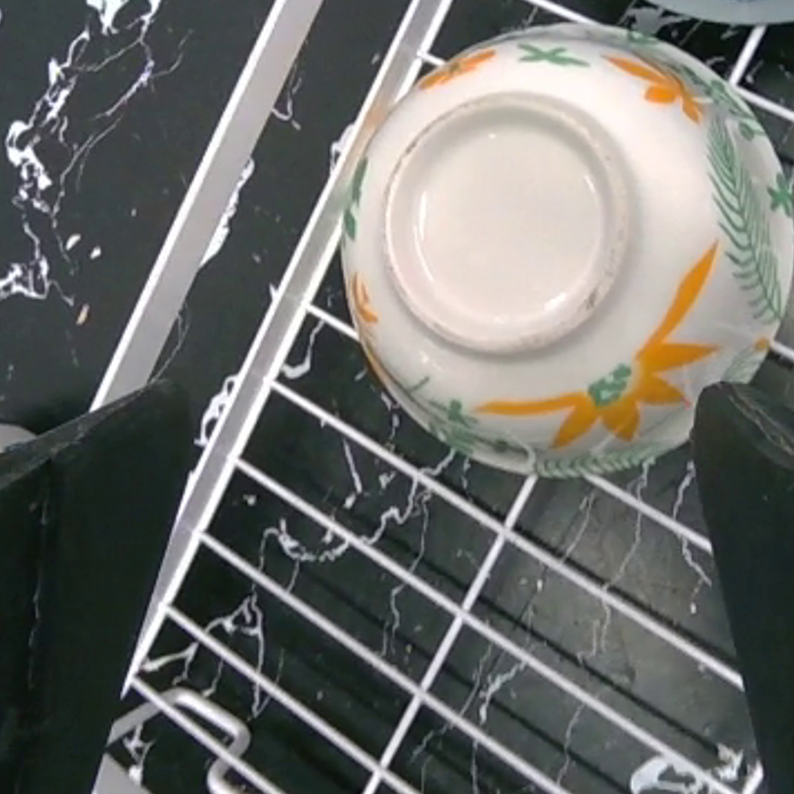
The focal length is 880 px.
Q1. Please say whether the dish rack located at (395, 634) lies to the right of the robot's hand.
A1. no

Q2. left or right to line up w/ the cream bowl located at (569, 235)?
A2. right

Q3. Going 4 inches along the direction the fingers point: short of the cream bowl located at (569, 235) still?
A3. no

